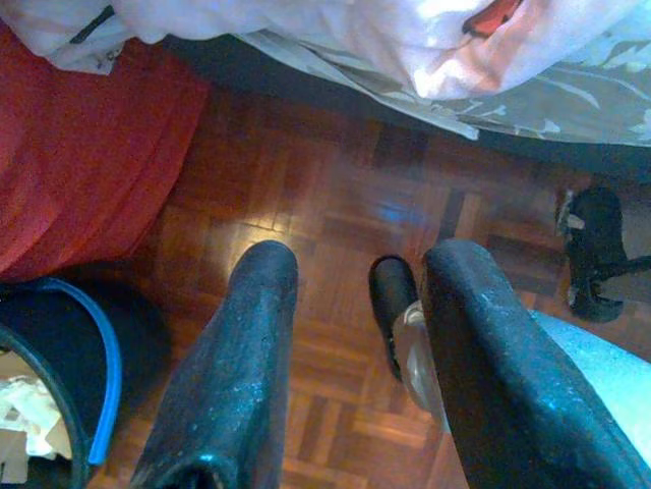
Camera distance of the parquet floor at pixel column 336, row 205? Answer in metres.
about 0.666 m
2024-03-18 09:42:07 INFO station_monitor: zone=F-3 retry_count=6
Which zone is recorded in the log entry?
The recorded zone is F-3.
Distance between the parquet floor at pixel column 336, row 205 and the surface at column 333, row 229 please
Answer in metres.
about 0.040 m
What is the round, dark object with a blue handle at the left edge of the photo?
A bucket or bin
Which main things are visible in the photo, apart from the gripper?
Parquet floor, red fabric, patterned bedding, dark bucket, dark wheeled base
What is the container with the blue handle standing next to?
The red fabric
